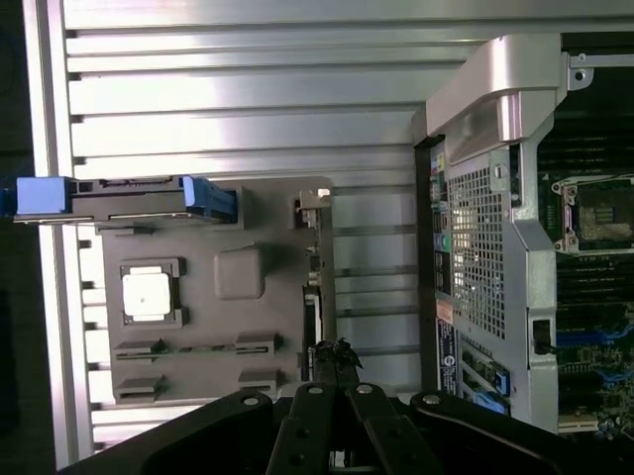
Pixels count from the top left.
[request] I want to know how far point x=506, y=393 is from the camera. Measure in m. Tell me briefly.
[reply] Maybe 0.239m.
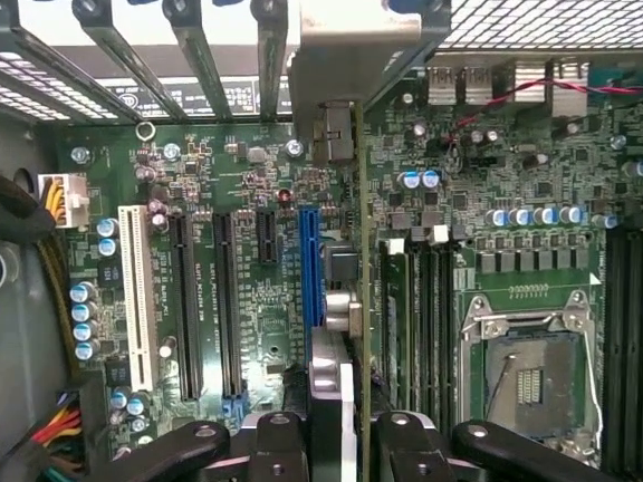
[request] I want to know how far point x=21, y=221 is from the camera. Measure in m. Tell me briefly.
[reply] Maybe 0.150m.
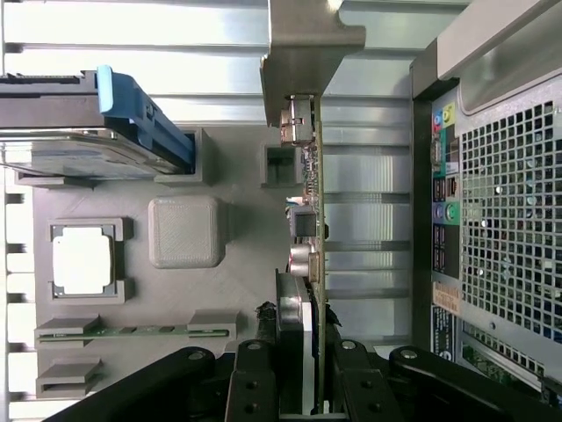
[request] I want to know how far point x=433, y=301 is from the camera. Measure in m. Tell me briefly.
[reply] Maybe 0.269m.
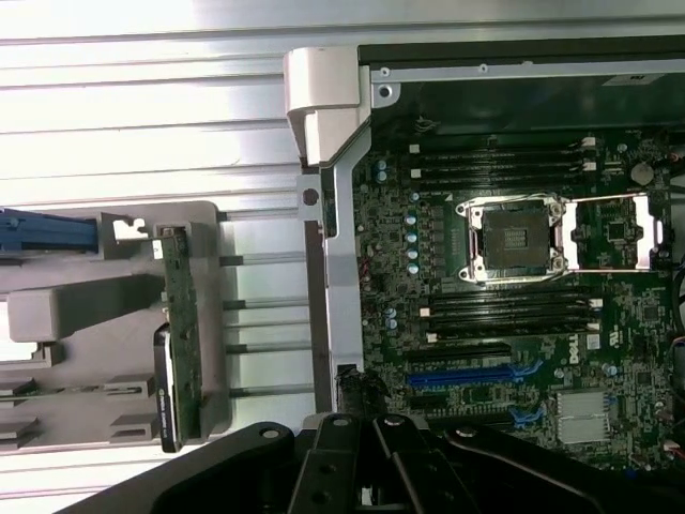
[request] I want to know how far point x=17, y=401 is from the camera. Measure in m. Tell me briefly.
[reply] Maybe 0.346m.
